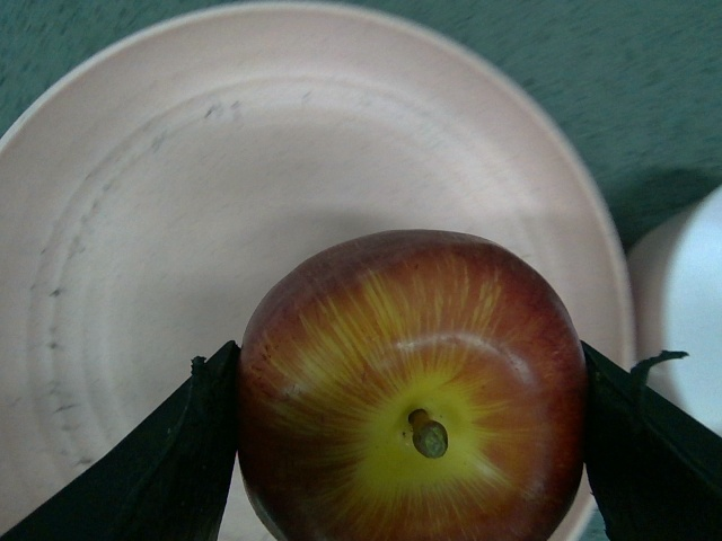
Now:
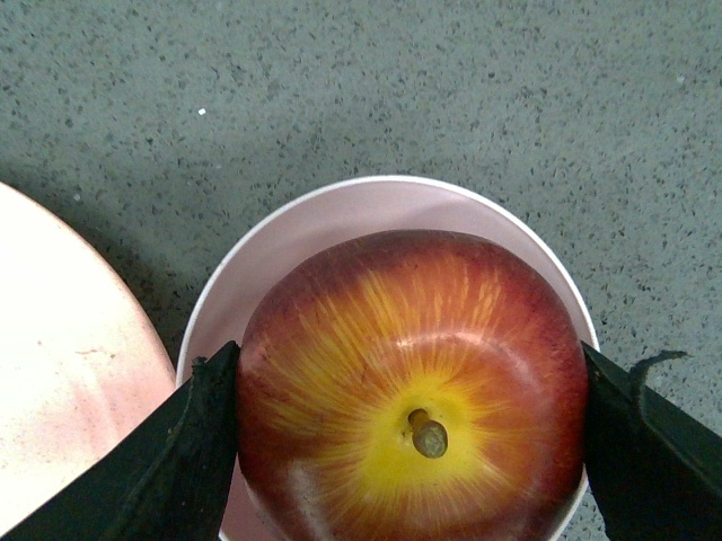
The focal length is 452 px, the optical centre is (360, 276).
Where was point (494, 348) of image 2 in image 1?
moved
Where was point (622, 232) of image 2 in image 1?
out of view
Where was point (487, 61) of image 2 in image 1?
out of view
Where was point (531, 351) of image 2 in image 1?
moved
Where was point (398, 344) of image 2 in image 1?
moved
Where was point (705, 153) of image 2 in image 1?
out of view
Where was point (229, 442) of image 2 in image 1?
on the gripper
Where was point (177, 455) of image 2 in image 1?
on the gripper
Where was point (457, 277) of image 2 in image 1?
moved
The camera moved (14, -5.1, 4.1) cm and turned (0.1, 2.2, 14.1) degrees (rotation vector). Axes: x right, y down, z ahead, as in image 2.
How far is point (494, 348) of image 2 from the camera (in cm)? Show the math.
Same point in image 1: it moved, so can't triangulate
Depth by eye ≈ 7.8 cm
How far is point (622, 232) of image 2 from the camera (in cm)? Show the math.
Same point in image 1: out of view, so can't triangulate
Depth by eye ≈ 18.9 cm
